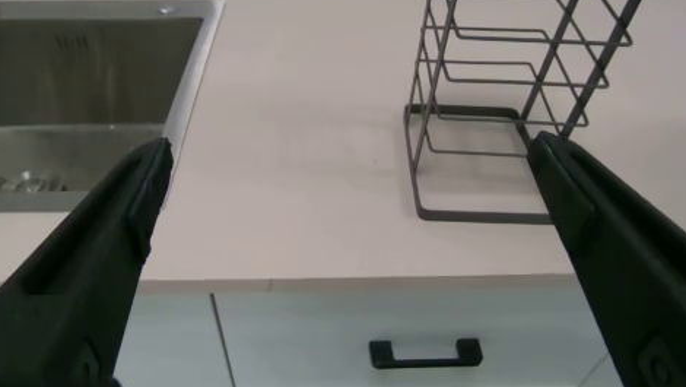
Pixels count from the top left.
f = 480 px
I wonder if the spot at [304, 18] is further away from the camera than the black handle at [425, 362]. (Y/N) Y
